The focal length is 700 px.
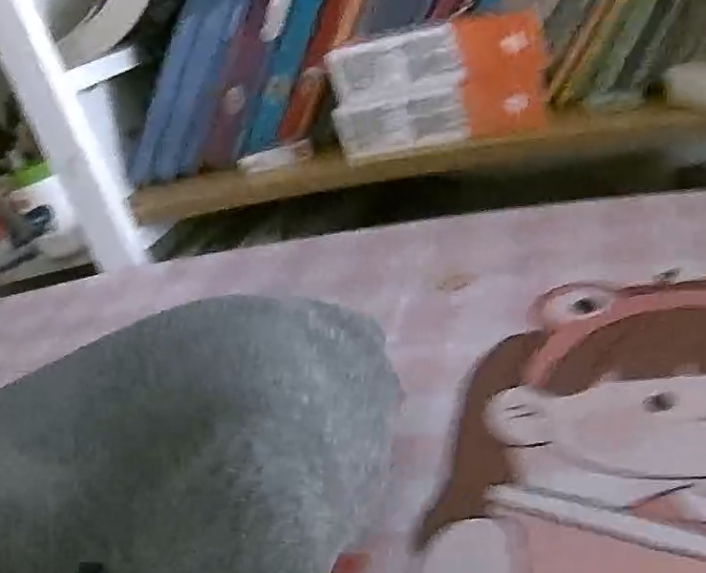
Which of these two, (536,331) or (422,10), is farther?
(422,10)

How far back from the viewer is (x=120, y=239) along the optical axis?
559mm

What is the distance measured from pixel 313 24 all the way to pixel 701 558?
0.46 metres

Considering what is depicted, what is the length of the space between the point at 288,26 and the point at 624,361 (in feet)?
1.23

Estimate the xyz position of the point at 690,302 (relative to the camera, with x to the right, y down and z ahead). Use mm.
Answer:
(158, 1, 306)

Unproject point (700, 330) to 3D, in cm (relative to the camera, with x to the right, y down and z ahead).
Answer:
(15.2, 1.3, 28.3)

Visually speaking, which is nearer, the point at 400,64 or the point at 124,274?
the point at 400,64

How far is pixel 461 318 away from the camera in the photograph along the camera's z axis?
34.5 cm

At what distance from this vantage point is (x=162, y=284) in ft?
1.66

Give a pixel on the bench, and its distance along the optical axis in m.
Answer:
[647,273], 0.338 m

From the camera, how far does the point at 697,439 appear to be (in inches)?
8.88

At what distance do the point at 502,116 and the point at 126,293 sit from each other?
0.981 ft

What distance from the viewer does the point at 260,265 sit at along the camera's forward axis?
1.573ft

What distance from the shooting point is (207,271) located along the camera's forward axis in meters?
0.50

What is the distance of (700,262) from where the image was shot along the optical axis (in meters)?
0.34

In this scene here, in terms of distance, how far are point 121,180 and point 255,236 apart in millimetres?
136

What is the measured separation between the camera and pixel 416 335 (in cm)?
34.1

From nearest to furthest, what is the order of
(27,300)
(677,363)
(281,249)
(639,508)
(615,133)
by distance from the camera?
1. (639,508)
2. (677,363)
3. (615,133)
4. (281,249)
5. (27,300)
